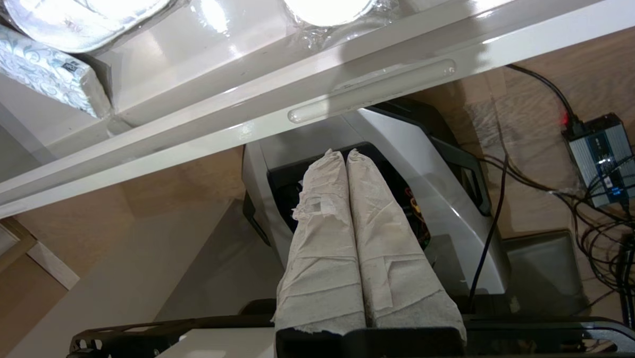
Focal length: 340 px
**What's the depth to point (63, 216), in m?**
around 1.628 m

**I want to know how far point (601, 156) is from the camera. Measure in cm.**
around 80.3 cm

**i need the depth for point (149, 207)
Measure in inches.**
around 55.9 in

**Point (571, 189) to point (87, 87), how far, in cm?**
around 113.4 cm

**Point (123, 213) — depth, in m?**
around 1.508 m

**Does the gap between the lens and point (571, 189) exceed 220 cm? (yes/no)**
no

